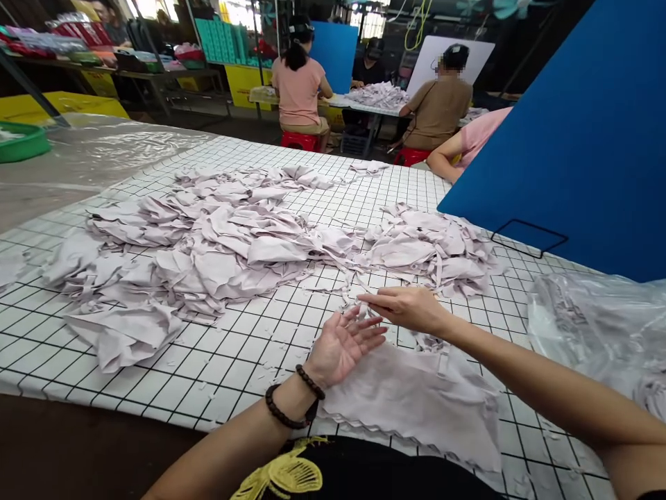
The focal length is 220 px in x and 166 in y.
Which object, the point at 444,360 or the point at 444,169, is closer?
the point at 444,360

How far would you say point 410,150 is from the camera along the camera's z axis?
6.617 ft

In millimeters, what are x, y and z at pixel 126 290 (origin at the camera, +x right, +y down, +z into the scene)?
(-405, 105, 426)

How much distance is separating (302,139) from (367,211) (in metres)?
1.713

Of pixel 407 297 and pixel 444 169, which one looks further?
pixel 444 169

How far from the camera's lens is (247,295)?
43.9 cm

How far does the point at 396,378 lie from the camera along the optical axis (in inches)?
13.77

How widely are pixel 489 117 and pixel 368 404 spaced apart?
1.290 metres

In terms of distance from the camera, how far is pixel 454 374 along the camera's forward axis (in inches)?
14.12

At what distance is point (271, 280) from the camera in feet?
1.543

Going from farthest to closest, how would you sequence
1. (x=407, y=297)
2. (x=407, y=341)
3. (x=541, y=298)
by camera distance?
(x=541, y=298), (x=407, y=341), (x=407, y=297)

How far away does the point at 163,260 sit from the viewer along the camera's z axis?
42.2 cm

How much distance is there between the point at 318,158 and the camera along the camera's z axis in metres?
1.009

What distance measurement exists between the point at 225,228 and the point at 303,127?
188.5cm

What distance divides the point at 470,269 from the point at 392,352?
31.5cm

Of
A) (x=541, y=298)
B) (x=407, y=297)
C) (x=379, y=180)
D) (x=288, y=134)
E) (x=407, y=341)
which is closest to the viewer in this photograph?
(x=407, y=297)

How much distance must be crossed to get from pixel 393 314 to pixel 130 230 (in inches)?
24.13

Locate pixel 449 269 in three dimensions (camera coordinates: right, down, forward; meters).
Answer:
(0.278, 0.062, 0.520)

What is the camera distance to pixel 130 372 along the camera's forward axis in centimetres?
33.8

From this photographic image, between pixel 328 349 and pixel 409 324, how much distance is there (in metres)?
0.124

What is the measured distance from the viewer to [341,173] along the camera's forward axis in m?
0.915

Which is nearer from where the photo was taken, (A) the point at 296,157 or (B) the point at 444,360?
(B) the point at 444,360

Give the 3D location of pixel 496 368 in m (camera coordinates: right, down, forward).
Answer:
(0.204, 0.197, 0.269)
